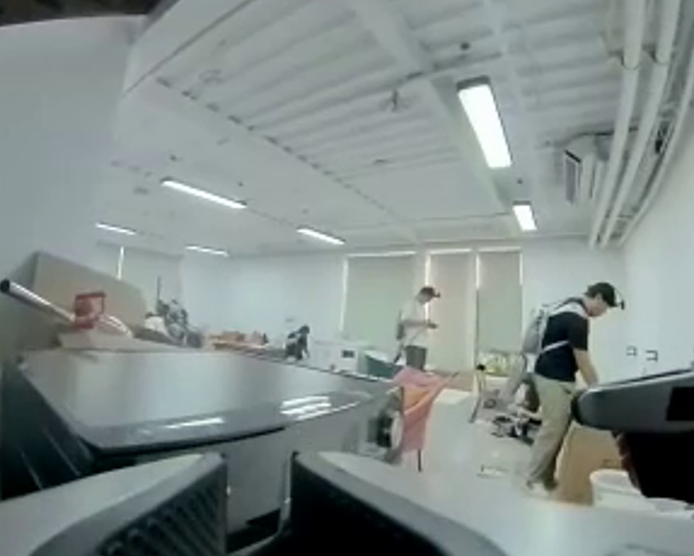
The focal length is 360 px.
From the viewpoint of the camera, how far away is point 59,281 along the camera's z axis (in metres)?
1.231

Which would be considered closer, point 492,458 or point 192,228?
point 492,458

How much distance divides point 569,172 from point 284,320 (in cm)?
350.1

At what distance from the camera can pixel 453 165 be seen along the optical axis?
381.7 centimetres

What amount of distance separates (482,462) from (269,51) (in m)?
3.713

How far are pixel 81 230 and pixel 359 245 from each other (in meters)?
3.616

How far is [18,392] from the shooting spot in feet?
1.187

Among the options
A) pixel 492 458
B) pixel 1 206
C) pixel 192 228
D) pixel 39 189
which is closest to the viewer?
pixel 1 206

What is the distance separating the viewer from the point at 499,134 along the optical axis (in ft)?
8.069

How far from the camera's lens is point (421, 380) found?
2.894 meters

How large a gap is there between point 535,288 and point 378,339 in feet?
7.247

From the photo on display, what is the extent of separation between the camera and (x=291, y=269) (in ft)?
15.218

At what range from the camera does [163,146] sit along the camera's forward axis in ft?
10.782

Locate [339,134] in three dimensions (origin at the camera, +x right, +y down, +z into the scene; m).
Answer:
(-0.036, -1.324, 3.259)

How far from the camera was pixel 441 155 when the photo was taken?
3.651m

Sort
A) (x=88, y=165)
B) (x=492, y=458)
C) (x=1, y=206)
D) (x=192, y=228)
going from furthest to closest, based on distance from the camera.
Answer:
(x=192, y=228), (x=492, y=458), (x=88, y=165), (x=1, y=206)

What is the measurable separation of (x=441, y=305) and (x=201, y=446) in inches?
186.43

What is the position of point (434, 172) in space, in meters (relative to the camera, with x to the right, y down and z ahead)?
(0.989, -1.162, 4.054)

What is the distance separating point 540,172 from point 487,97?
218.5 centimetres

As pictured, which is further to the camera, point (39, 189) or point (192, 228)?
point (192, 228)

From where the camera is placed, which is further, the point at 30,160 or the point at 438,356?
the point at 438,356

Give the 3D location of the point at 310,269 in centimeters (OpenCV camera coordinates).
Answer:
(-45.8, -11.0, 465.2)

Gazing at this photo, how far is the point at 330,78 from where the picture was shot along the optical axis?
2.462 m
